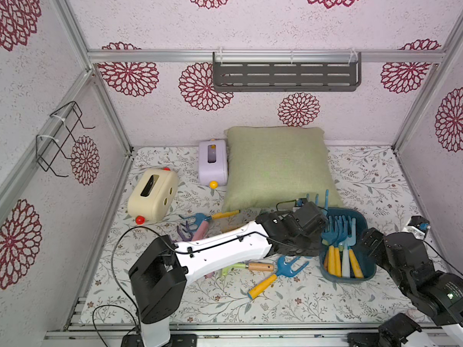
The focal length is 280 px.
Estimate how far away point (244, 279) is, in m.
0.88
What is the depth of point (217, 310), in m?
0.82
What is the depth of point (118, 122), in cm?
115.2
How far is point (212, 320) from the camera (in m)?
0.81
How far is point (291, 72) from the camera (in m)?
0.95
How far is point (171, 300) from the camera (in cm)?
46.2
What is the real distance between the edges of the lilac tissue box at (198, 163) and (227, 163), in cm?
10.8
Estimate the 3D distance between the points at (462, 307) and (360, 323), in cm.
39.2
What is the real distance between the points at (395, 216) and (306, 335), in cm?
52.9
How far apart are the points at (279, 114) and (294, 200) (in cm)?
53.7
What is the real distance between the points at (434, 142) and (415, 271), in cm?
69.7
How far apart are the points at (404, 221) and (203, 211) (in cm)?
71.7
